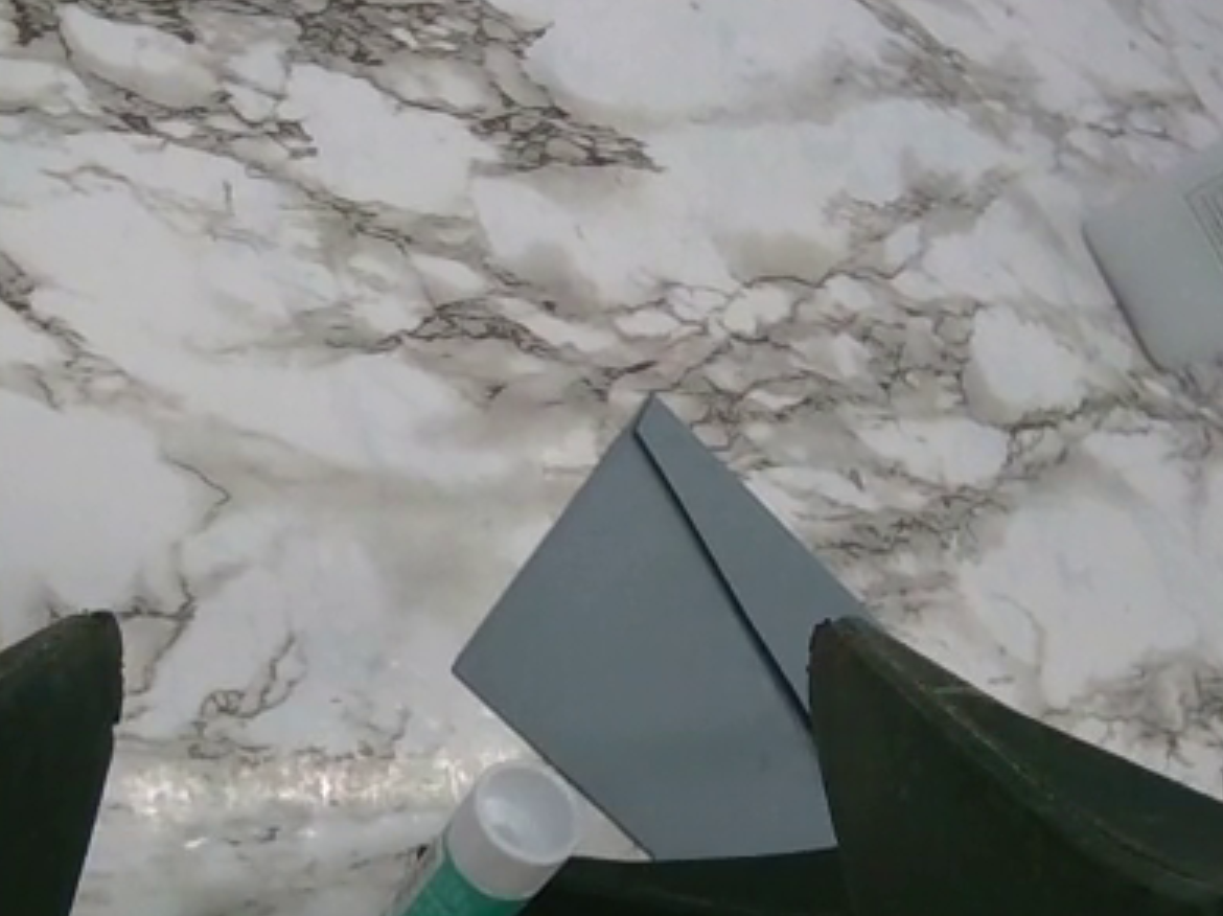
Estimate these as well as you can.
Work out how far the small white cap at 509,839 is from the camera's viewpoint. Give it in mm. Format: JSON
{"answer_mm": 198}
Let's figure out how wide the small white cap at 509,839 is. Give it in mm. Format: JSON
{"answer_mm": 22}
